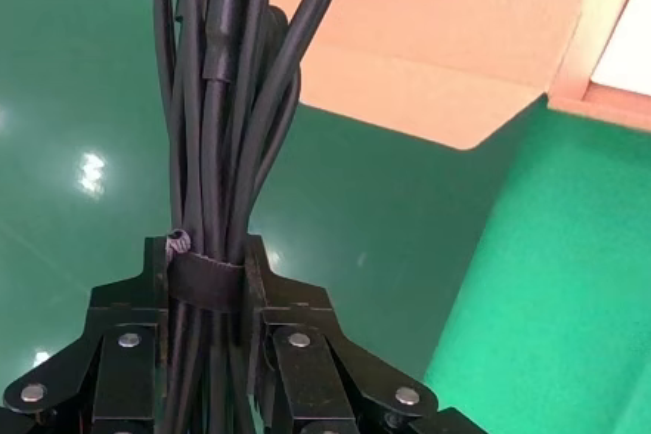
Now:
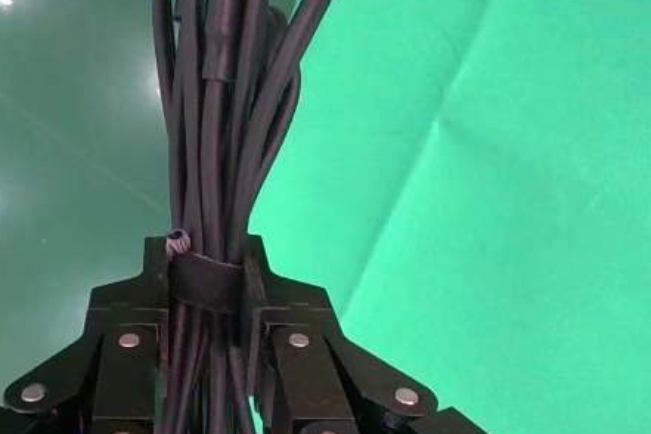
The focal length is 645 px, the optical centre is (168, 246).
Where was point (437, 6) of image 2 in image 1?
[582, 364]
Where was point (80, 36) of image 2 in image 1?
hidden
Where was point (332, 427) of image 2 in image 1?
on the gripper
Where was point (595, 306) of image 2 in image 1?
out of view
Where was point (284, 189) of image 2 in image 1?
out of view
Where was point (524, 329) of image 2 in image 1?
out of view
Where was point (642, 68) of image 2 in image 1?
out of view
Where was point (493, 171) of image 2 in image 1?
out of view
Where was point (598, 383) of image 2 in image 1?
out of view
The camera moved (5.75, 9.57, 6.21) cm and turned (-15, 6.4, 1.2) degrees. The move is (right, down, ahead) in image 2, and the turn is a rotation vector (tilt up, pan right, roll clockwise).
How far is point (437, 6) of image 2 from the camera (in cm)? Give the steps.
Same point in image 1: (582, 364)
Lens distortion: small
Without the rotation = (582, 364) rotated by (15, -6.4, -1.2) degrees = (483, 184)
Disparity in y = 184 - 6 = 178 px
Pixels from centre = 184 - 246 = -62 px
Depth = (focal length * move down - pixels from centre * move ahead) / disparity = (645 * 9.57 - (-62) * 6.21) / 178 = (6172.65 - (-385.02)) / 178 = 6557.67 / 178 = 36.8 cm
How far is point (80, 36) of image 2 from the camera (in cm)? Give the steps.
Same point in image 1: hidden, so can't triangulate
Depth ≈ 53.0 cm
